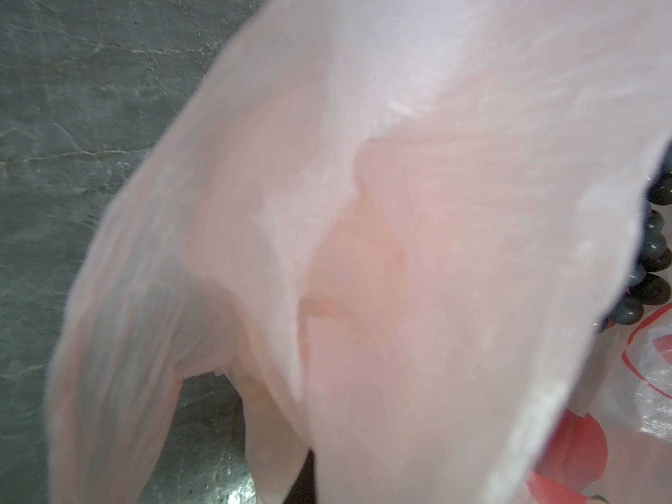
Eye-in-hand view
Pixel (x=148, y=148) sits 11.9 cm from the camera.
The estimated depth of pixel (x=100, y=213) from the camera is 11.1 cm.
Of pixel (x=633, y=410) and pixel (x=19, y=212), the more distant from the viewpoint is pixel (x=633, y=410).
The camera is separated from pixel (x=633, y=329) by 15.8 cm.
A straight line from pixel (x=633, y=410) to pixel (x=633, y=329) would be 4.1 cm long.
